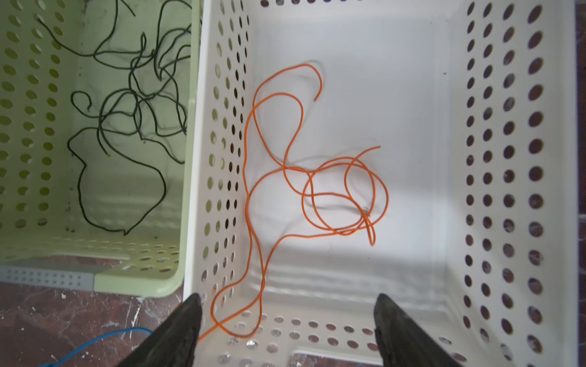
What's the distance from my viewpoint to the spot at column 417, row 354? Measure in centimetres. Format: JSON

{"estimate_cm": 6.4}

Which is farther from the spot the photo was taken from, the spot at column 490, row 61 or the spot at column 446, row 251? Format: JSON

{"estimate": "spot at column 446, row 251"}

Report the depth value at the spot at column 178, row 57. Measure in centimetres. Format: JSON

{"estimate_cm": 22.5}

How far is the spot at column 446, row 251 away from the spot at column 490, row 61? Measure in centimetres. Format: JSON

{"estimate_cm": 14.3}

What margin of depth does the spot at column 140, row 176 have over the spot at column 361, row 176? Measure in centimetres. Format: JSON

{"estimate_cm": 3.0}

